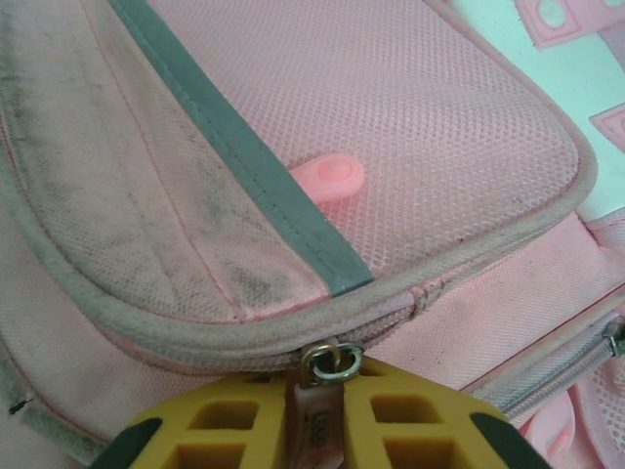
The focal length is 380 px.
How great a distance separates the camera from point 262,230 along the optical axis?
70 mm

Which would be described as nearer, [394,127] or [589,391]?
[394,127]

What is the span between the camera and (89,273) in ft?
0.231

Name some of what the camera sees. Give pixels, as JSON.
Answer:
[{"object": "metal ring", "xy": [337, 363]}]

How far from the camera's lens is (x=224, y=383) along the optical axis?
76 millimetres

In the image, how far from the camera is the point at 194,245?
0.072m

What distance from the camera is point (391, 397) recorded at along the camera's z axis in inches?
2.82

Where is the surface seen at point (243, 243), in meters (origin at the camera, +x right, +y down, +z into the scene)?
(-0.012, 0.002, 0.070)

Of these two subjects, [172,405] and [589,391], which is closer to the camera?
[172,405]

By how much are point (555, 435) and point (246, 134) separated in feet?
0.436

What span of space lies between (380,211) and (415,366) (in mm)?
54

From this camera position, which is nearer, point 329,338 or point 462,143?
point 329,338

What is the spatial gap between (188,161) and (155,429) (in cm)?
5.1

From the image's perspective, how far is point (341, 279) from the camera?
0.066 metres

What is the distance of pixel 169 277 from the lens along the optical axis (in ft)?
0.226

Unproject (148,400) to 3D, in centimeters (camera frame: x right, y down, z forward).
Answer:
(-3.6, 3.7, 8.5)

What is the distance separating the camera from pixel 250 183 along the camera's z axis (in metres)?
0.075

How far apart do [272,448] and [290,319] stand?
0.019 meters
